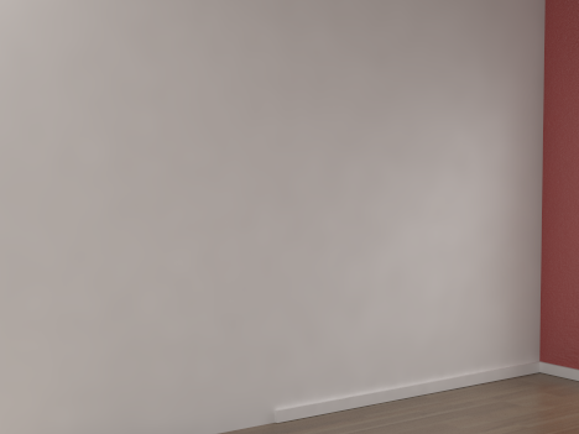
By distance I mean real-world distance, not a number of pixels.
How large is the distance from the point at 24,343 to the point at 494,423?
89.0 inches

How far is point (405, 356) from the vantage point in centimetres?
580

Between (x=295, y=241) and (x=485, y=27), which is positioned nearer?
(x=295, y=241)

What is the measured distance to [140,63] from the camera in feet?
15.7

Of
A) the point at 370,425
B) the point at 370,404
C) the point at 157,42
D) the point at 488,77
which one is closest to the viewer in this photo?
the point at 157,42

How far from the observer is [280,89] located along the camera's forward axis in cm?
524

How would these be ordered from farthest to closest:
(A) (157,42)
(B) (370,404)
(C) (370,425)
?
1. (B) (370,404)
2. (C) (370,425)
3. (A) (157,42)

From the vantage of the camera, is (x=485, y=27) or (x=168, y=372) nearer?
(x=168, y=372)

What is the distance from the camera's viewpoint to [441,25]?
581cm

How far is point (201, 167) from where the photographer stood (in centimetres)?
501

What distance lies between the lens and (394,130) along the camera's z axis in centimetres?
567

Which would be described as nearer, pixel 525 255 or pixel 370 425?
pixel 370 425

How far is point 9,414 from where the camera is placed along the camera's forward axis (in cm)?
454

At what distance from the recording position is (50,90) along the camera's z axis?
456cm

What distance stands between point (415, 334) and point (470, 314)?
0.42 meters

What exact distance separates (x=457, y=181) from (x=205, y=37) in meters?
1.73

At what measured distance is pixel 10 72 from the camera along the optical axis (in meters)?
4.46

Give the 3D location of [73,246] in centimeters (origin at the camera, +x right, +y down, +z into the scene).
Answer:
(-91, 13, 467)

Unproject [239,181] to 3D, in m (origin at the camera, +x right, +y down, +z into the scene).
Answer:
(-0.23, -0.17, 5.13)

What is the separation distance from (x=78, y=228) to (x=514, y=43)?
2802 mm

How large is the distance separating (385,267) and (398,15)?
4.27 feet

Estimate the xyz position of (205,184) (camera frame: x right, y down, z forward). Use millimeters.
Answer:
(-381, -147, 5026)

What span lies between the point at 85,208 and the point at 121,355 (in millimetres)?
673
